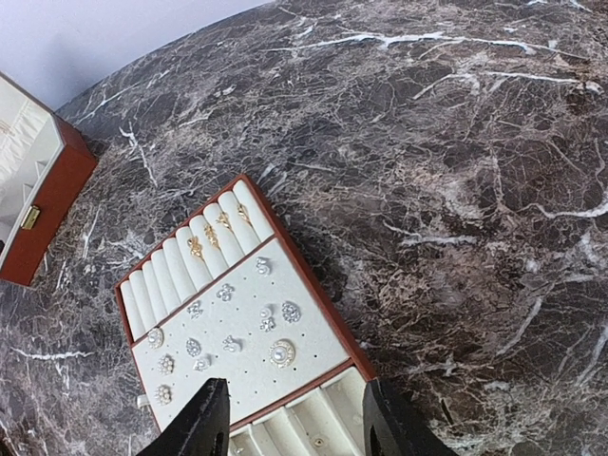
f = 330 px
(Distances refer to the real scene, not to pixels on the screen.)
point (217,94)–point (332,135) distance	0.158 m
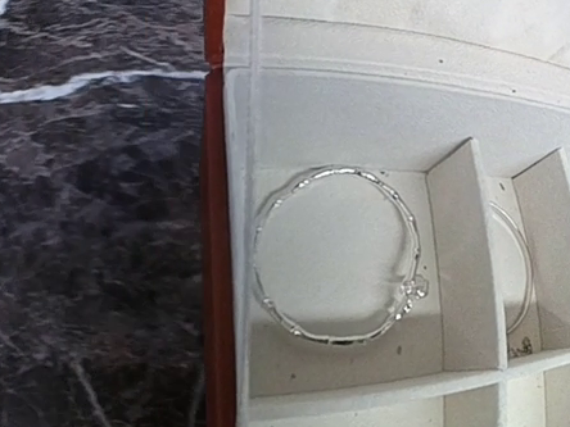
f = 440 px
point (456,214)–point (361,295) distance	0.047 m
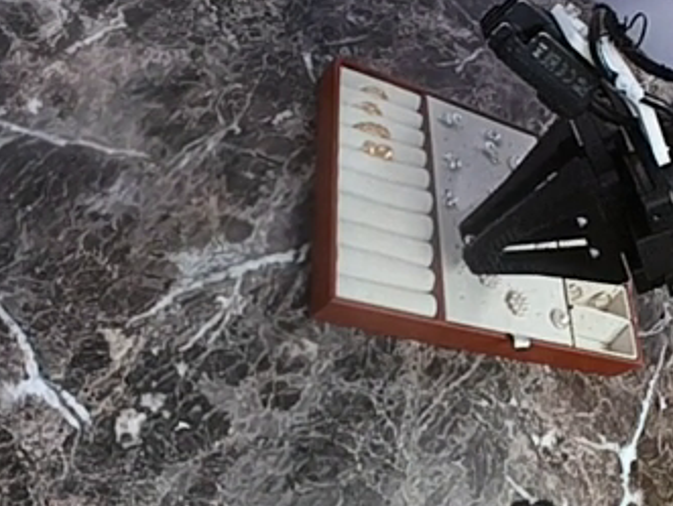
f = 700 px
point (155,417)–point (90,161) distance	0.125 m
